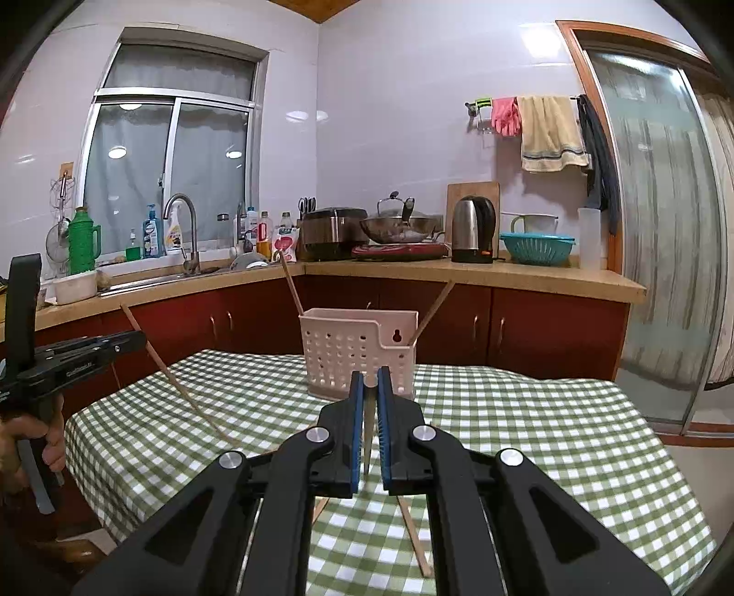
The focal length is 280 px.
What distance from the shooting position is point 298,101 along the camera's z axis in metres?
1.52

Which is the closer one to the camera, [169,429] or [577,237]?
[169,429]

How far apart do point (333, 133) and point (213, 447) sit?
1.87 meters

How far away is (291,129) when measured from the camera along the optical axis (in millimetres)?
1541

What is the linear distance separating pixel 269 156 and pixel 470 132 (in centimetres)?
116.9

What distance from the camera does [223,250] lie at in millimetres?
1335

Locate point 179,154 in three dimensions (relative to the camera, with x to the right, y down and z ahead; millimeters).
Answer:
(-1117, -914, 1188)

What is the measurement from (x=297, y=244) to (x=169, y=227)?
0.71m

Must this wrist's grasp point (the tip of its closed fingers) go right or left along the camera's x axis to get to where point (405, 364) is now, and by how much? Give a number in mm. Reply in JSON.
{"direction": "right", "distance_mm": 53}

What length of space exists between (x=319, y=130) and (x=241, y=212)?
0.88 m

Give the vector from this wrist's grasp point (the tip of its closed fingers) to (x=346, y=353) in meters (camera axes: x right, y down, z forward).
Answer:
(-0.037, 0.031, 0.302)

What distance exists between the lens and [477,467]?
0.06 m

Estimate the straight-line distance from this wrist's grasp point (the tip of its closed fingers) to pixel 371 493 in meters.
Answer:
0.21

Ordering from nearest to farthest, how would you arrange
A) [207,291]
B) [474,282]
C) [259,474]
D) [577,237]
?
[259,474]
[474,282]
[207,291]
[577,237]

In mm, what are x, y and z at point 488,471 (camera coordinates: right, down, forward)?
(32, 43, 61)

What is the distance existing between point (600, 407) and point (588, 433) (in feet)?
0.30

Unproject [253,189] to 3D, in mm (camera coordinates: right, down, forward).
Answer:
(-709, -731, 1504)

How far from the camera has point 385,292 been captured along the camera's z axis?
34.71 inches

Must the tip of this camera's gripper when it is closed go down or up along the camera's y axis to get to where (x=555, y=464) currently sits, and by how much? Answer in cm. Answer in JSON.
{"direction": "down", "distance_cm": 15.7}

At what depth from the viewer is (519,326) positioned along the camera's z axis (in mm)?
638

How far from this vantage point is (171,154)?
1.08 metres

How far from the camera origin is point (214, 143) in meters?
1.35

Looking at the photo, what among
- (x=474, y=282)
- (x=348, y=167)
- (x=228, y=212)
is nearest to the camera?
(x=474, y=282)

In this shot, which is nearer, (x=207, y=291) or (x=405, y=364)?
(x=405, y=364)

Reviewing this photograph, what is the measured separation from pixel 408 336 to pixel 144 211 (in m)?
1.53

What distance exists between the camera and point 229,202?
1.51 meters
